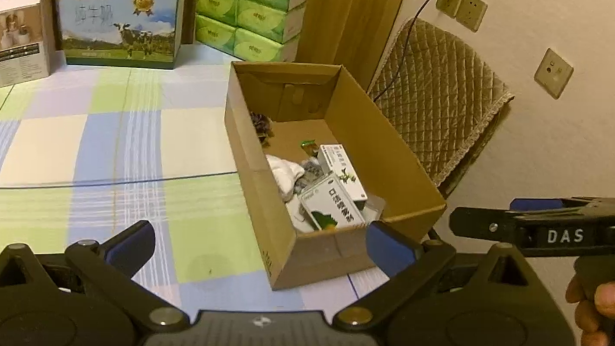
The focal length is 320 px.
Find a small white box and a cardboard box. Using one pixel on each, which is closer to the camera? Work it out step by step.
Small white box: pixel (326, 203), depth ~ 39.2 cm
Cardboard box: pixel (18, 23), depth ~ 48.5 cm
Compare the depths: 39.2 < 48.5
Closer: small white box
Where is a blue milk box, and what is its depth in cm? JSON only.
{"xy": [119, 17], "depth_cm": 59.6}
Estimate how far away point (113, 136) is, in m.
0.518
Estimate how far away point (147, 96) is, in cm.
61.4
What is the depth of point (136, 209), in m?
0.425
